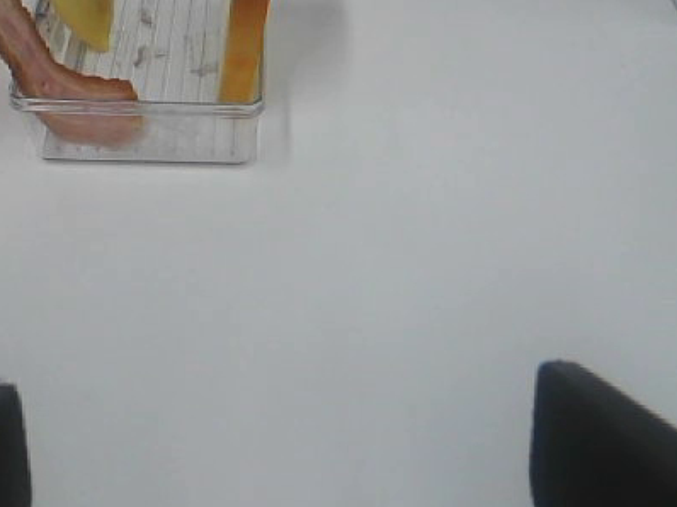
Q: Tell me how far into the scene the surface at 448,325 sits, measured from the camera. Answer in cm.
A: 41.5 cm
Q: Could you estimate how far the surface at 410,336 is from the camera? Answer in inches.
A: 16.1 in
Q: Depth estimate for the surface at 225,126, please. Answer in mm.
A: 450 mm
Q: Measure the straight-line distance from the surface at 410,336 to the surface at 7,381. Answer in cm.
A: 18.6 cm
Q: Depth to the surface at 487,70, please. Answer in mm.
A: 530 mm
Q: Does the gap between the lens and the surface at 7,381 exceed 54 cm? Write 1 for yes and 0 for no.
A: 0
